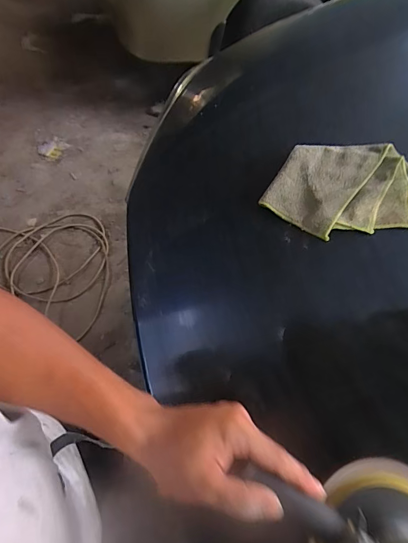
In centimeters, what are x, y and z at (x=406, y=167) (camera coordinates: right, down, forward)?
(29.9, -15.3, 54.8)

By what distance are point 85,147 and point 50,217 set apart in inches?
18.62

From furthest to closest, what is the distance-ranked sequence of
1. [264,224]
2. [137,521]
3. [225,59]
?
[137,521] → [225,59] → [264,224]

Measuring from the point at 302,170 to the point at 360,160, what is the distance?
0.088 m

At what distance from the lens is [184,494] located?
31.0 cm

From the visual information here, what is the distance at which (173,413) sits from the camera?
0.354 m

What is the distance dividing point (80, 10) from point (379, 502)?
113.23 inches

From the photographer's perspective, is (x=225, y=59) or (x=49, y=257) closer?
(x=225, y=59)

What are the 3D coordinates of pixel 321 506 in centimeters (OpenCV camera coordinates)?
(9.8, 19.7, 30.8)

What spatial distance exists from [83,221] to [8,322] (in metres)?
1.467

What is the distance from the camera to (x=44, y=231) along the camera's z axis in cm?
171.4

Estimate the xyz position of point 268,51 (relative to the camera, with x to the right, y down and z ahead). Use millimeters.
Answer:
(142, -480, 835)

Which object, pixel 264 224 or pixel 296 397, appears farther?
pixel 264 224

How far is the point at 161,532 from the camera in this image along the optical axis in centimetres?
114.1

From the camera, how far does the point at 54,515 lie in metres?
0.339

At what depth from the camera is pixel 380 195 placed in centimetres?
53.7

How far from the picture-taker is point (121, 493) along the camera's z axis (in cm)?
117.8

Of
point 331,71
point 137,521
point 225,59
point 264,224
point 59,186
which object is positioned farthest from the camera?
point 59,186

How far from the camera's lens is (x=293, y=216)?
0.559 meters

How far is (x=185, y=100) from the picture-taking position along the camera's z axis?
1.000m

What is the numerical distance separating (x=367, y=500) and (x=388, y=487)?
0.024 metres

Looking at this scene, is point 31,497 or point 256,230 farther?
point 256,230

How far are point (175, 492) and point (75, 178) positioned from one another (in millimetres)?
1810
